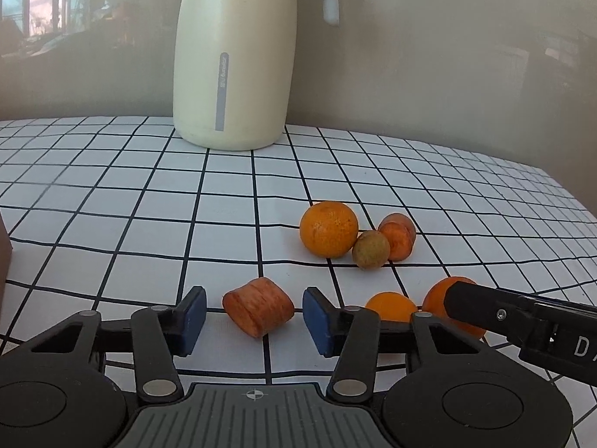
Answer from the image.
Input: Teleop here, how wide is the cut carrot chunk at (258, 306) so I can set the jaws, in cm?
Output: Somewhere near 2.9 centimetres.
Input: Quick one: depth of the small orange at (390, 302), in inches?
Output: 5.9 inches, roughly.
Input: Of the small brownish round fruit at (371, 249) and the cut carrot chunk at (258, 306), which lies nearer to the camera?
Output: Should be the cut carrot chunk.
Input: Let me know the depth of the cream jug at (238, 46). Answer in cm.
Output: 27.4 centimetres or so.
